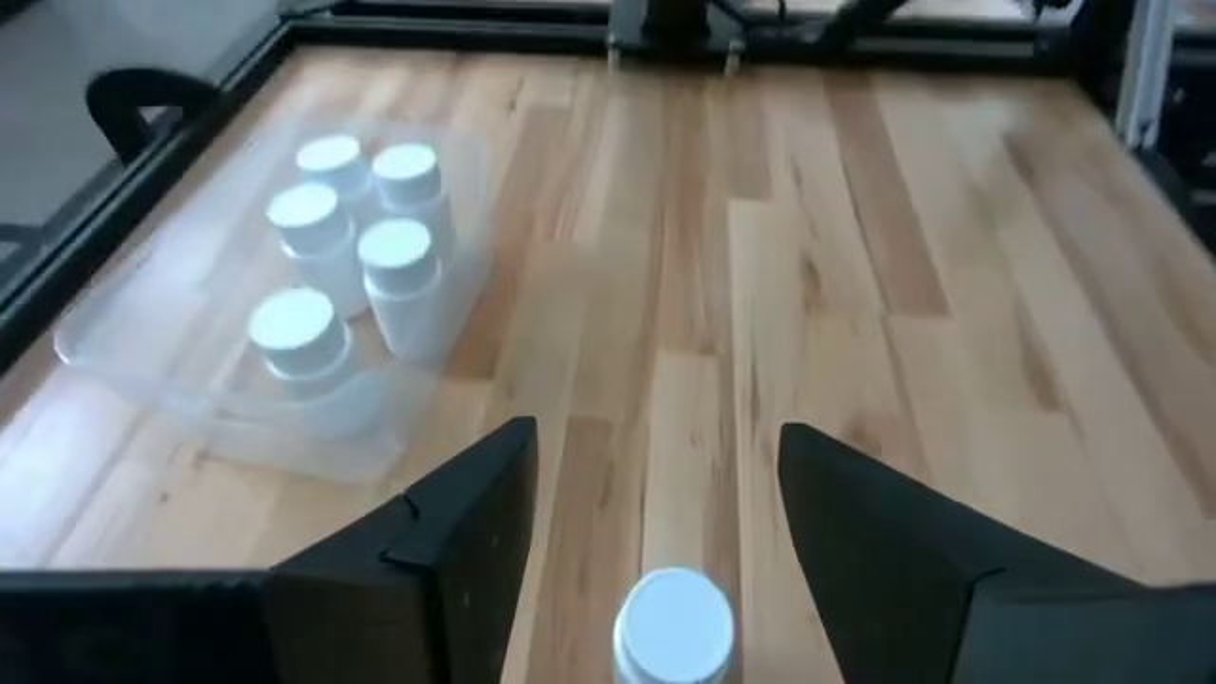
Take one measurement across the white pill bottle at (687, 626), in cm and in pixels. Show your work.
Physical size: about 3.8 cm
Endpoints: (614, 626), (732, 626)
Size in pixels = 732 - 614 = 118 px
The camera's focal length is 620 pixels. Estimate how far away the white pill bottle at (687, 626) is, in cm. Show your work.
Distance = focal length * physical size / size in pixels = 620 * 3.8 / 118 = 20.0 cm
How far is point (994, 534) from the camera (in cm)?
6.6
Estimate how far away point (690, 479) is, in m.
0.310
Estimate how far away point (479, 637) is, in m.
0.076
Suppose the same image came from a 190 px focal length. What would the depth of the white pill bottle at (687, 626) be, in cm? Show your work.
Distance = focal length * physical size / size in pixels = 190 * 3.8 / 118 = 6.1 cm
